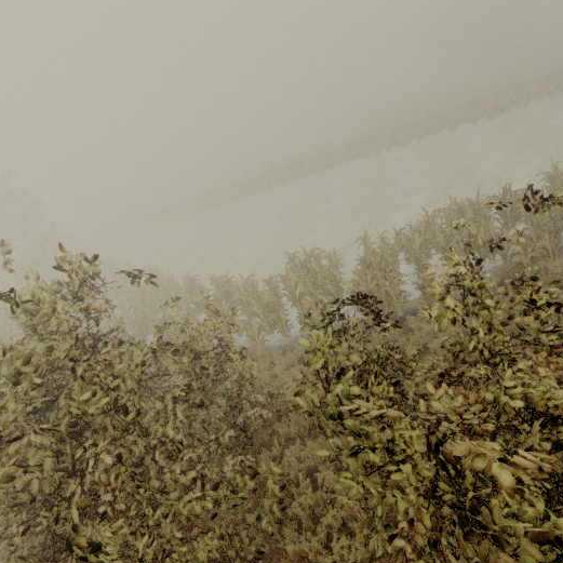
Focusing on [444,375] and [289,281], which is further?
[289,281]

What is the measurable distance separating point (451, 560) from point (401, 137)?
3436cm

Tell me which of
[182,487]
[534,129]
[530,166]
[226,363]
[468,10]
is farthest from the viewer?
[468,10]

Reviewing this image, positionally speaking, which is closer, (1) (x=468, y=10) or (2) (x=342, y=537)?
(2) (x=342, y=537)

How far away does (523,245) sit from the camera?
10.3 m

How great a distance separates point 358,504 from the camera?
3107 mm

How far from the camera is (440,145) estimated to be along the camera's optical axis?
1173 inches

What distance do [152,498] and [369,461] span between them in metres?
3.49

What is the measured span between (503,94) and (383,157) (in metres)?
12.1

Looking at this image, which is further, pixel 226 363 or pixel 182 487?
pixel 226 363

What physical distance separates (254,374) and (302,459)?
6.96 feet

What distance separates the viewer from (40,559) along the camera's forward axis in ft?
13.5

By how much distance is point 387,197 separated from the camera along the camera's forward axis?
77.8 ft

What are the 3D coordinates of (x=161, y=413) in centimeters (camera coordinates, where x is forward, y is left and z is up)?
(553, 194, -210)

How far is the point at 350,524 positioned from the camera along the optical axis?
6.46 metres

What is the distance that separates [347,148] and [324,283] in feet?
96.6

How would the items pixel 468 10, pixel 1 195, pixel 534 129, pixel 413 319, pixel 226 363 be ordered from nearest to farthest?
pixel 226 363, pixel 413 319, pixel 534 129, pixel 1 195, pixel 468 10

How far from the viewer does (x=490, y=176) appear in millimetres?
20597

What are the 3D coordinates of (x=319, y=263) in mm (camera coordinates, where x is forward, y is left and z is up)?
(15175, -1590, 835)

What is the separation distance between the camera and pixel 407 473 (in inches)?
111
